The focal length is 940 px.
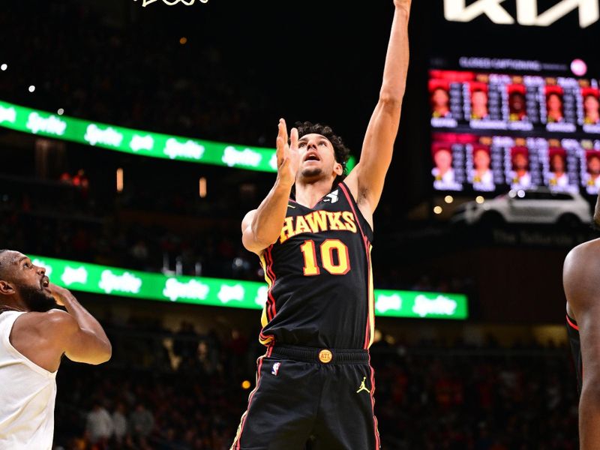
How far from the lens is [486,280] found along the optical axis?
24188 millimetres

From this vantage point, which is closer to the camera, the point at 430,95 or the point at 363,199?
the point at 363,199

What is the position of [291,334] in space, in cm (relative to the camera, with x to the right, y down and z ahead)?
(-4, 53, 448)

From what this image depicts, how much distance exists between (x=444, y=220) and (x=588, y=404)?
25.6 metres

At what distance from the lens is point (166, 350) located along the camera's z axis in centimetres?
1962

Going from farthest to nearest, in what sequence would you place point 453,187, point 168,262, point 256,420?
1. point 168,262
2. point 453,187
3. point 256,420

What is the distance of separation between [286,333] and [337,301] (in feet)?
0.96

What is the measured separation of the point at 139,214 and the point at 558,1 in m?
12.6

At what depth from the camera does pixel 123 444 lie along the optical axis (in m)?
14.7

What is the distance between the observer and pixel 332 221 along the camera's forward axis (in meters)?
4.79

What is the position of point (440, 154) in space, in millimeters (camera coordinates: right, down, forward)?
(2714, -1368, 18062)

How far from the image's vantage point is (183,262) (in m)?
21.1

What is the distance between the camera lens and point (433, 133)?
18141mm

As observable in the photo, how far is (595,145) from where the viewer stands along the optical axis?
1869cm

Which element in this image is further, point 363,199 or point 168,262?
point 168,262

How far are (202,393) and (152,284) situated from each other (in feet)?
10.4

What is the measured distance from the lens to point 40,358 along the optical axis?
4406 mm

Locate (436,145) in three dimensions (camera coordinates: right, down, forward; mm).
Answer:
(2639, -1526, 18047)

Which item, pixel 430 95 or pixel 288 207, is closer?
pixel 288 207

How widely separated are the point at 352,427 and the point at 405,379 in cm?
1616

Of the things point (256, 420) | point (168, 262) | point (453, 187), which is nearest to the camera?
point (256, 420)

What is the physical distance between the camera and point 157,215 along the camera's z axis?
26.5 meters

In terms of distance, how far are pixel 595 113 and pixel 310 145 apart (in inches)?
600
